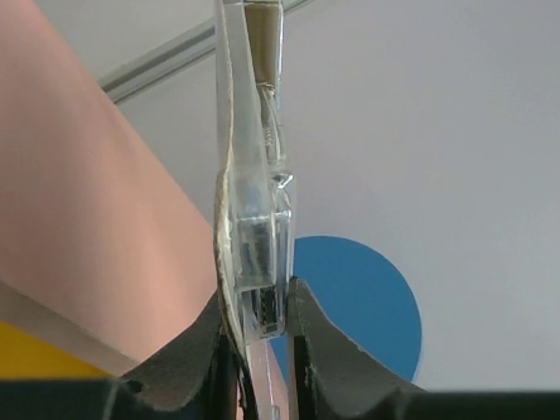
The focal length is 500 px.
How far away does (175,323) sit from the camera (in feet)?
0.771

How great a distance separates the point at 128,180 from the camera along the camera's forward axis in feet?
0.879

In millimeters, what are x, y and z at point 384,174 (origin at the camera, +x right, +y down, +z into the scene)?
(127, -43, 610)

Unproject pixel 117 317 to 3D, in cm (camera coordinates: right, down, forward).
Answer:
(-5.9, 3.9, 17.6)

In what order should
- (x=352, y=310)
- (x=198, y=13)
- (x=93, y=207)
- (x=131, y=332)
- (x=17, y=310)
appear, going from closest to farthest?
(x=17, y=310), (x=131, y=332), (x=93, y=207), (x=352, y=310), (x=198, y=13)

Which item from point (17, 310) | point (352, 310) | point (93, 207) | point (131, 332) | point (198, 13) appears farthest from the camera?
point (198, 13)

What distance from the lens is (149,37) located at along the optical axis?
1.969 feet

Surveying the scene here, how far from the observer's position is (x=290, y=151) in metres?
0.615

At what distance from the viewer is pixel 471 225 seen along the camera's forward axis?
0.603 metres

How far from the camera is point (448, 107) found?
2.011 ft

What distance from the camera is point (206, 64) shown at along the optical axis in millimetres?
627

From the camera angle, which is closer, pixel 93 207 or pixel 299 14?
pixel 93 207

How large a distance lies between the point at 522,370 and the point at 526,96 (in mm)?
332

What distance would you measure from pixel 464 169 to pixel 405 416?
0.617 m

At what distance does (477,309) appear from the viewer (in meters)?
0.597

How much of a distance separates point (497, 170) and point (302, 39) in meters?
0.289

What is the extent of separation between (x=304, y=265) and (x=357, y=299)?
0.212 ft

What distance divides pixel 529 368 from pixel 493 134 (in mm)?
287

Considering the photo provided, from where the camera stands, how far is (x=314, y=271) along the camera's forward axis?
47.4 cm

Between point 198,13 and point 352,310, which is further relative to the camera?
point 198,13

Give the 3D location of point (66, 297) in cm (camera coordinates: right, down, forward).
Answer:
(-6.5, 2.7, 14.8)

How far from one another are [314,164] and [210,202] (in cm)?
13.7
